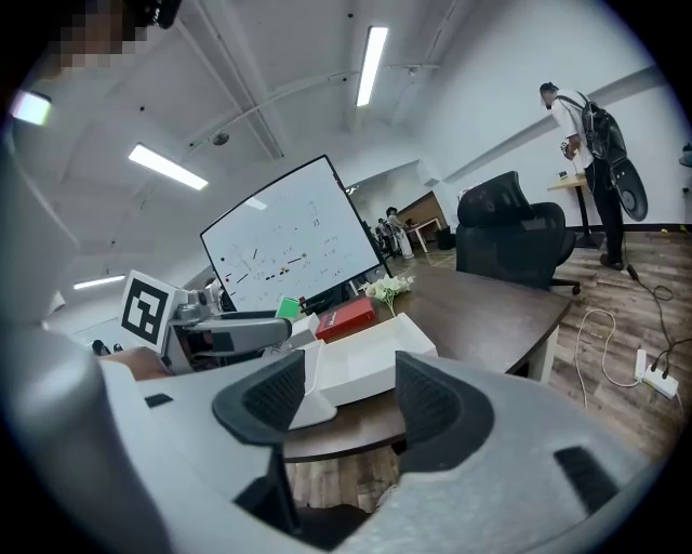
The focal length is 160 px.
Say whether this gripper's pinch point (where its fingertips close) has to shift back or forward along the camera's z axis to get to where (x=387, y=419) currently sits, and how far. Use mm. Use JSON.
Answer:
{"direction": "forward", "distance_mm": 109}

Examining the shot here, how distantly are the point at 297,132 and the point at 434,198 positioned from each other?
3.37 m

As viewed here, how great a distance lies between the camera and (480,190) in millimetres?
503

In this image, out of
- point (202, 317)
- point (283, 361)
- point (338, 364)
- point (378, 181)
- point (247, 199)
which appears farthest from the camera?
point (378, 181)

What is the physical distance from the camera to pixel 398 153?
9.896ft

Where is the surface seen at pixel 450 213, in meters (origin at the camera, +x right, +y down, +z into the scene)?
(2.338, -1.315, 3.234)

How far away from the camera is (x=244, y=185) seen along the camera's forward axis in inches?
115.69

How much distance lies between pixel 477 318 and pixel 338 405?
363mm

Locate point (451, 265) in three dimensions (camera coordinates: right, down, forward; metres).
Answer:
(1.769, -0.102, 2.500)

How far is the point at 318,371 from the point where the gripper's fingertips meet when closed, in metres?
0.25

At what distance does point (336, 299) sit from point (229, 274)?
89.5 centimetres

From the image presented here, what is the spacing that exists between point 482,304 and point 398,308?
0.28 meters

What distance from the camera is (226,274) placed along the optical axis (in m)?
1.13

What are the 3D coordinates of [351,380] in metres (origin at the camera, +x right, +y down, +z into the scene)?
(0.009, 0.199, 0.266)

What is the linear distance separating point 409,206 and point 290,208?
427.4cm

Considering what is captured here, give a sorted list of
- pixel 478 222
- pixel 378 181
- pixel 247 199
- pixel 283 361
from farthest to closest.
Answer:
pixel 378 181 > pixel 247 199 > pixel 478 222 > pixel 283 361

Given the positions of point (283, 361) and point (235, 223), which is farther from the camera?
point (235, 223)

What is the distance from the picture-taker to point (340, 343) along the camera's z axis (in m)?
0.43

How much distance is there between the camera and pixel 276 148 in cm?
262.7

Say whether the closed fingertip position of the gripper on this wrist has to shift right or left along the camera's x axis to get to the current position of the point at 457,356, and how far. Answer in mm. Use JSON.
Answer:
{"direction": "right", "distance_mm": 224}

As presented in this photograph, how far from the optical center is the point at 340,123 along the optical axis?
2792 mm

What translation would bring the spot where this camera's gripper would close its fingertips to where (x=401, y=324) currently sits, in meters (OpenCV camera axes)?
(0.152, 0.086, 0.305)

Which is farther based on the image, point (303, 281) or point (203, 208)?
point (203, 208)

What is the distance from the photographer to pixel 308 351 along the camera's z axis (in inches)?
16.33

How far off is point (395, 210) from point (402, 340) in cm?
461.7

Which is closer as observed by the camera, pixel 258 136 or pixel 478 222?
pixel 478 222

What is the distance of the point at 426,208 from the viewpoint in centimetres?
392.2
